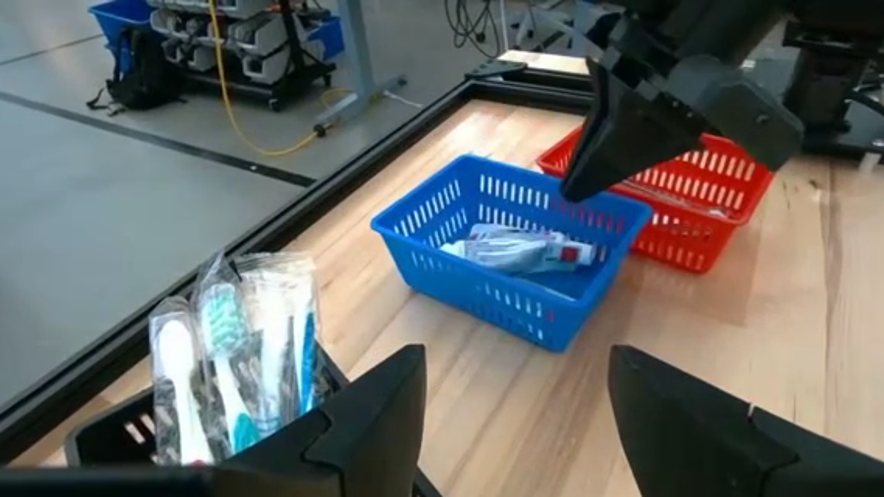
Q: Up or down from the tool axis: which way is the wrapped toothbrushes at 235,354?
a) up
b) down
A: b
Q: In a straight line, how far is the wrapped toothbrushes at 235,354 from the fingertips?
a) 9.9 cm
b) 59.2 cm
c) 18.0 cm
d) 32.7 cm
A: c
